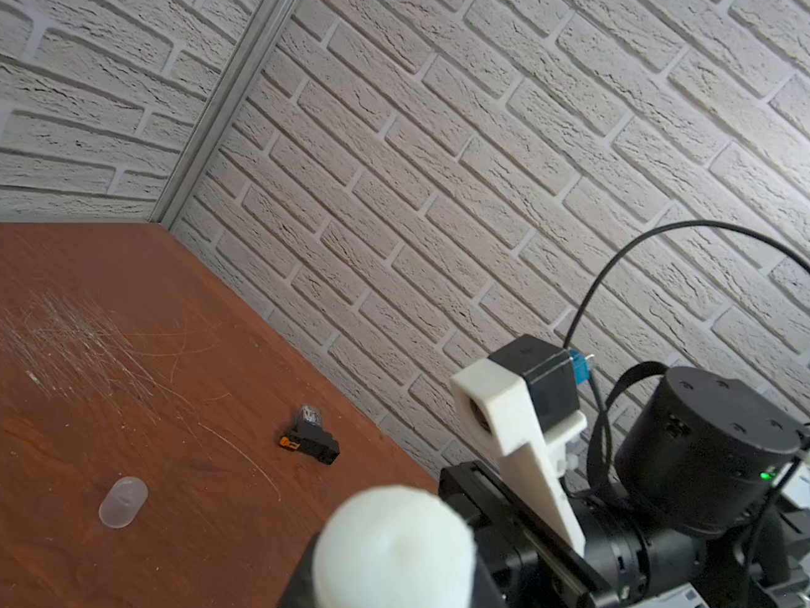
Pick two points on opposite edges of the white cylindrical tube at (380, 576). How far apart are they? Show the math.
Physical span ≈ 2.4 cm
Opposite edges: (313, 576), (472, 576)
Span in pixels = 472 - 313 = 159 px
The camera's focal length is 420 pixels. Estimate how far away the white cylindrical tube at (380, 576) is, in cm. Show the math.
Distance from the camera = focal length * physical span / span in pixels = 420 * 2.4 / 159 = 6.3 cm
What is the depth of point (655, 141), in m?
0.564
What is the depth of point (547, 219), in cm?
61.6
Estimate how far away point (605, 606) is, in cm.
16.6
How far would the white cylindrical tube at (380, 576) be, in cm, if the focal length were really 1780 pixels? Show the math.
Distance from the camera = focal length * physical span / span in pixels = 1780 * 2.4 / 159 = 26.9 cm
